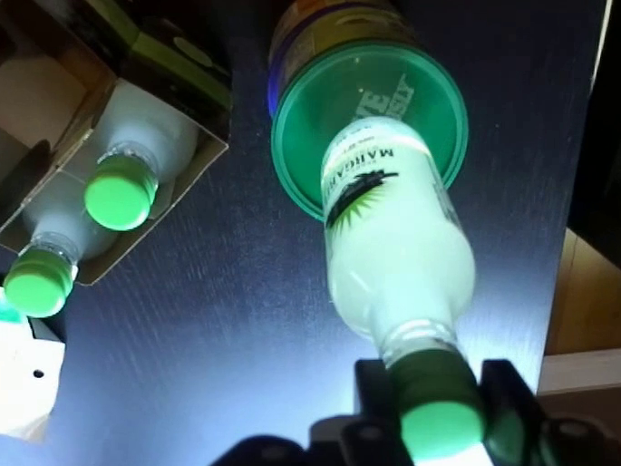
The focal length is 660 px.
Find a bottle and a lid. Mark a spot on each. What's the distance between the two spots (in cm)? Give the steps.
Bottle: at (398, 242), depth ≈ 20.1 cm
Lid: at (302, 134), depth ≈ 29.2 cm
Gap across the image ≈ 6.7 cm
Depth gap = 29.2 - 20.1 = 9.1 cm
Total distance = sqrt(gap across the image^2 + depth gap^2) = sqrt(6.7^2 + 9.1^2) = 11.3 cm
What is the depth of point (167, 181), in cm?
30.6
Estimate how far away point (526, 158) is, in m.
0.44
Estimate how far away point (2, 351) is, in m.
0.50
